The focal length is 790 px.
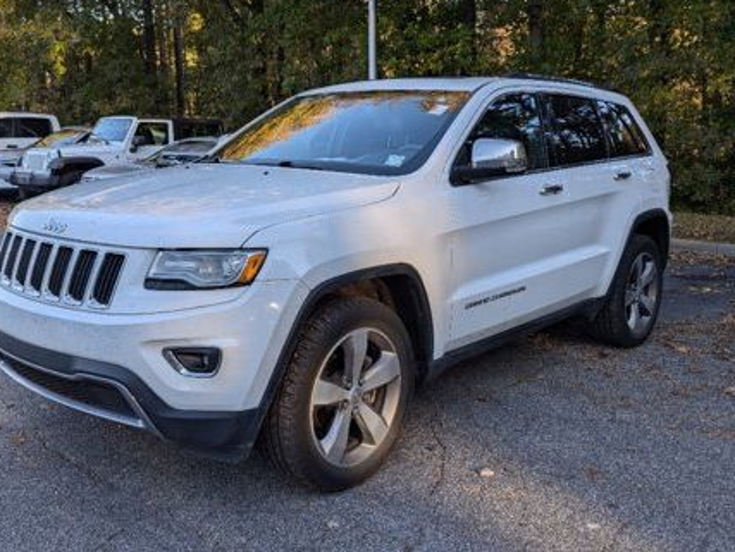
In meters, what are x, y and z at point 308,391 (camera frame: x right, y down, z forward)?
(-0.23, 0.45, 3.12)

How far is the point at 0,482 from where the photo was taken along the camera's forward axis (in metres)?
3.38

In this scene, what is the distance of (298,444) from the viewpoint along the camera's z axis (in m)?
3.12

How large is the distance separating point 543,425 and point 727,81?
34.1 feet

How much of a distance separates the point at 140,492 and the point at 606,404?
2499mm

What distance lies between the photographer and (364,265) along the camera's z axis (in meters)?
3.29

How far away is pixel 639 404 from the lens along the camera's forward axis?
14.4 feet

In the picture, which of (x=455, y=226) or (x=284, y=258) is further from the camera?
(x=455, y=226)

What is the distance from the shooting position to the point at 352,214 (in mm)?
3278

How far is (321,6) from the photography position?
58.4 feet

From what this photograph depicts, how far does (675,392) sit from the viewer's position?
459cm

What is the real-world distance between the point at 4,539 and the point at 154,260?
1.18 metres

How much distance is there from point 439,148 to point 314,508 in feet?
5.76

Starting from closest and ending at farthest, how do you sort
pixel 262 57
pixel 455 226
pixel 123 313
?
pixel 123 313, pixel 455 226, pixel 262 57

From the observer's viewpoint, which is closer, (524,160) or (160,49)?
(524,160)

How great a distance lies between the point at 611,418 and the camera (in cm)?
419

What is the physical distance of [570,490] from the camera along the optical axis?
3.41m

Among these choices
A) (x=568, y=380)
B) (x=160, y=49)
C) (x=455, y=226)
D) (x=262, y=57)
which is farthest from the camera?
(x=160, y=49)

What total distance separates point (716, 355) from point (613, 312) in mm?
805

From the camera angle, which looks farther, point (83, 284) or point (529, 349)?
point (529, 349)

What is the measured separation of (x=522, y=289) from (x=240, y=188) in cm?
164

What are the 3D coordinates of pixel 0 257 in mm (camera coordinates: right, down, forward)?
(-1691, -88, 3613)

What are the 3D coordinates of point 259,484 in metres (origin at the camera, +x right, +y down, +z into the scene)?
(-0.47, 0.89, 3.43)
